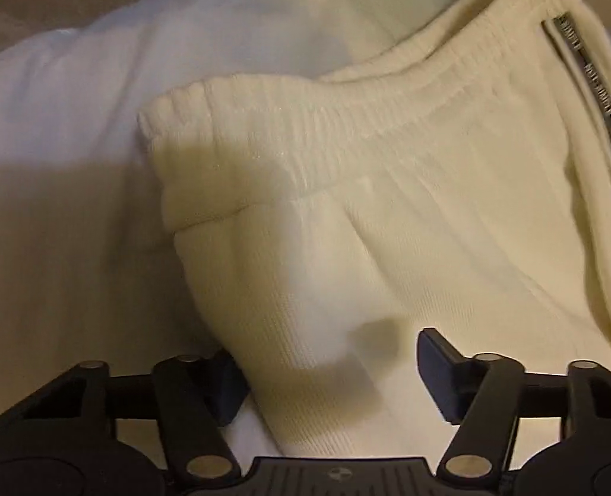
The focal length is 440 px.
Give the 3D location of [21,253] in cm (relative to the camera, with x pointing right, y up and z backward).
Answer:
(-10.2, -0.3, -13.5)

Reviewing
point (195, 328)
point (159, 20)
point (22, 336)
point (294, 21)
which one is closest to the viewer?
point (22, 336)

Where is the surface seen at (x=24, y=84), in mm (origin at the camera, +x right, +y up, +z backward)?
(-122, 68, -152)

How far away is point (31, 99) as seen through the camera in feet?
0.50

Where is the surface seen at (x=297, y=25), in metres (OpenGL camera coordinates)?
(-0.006, 0.122, -0.223)

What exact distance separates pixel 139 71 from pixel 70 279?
3.75 inches

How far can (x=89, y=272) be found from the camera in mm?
146

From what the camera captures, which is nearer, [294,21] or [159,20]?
[159,20]

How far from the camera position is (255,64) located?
20.1 cm

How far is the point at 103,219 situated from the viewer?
5.98 inches

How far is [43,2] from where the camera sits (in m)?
0.79

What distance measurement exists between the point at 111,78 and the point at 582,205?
331mm

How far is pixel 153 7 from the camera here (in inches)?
7.70

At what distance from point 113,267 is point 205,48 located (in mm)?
112

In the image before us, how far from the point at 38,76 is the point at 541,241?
1.000ft

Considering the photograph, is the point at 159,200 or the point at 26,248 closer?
the point at 26,248

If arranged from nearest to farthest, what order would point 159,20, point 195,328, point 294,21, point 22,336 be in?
point 22,336 < point 195,328 < point 159,20 < point 294,21

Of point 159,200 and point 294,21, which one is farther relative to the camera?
point 294,21

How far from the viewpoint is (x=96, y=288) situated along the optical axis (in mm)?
146

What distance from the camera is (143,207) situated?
6.27 inches

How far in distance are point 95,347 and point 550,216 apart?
28.6cm

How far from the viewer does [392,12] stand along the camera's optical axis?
259mm

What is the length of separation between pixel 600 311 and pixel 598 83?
0.18 metres
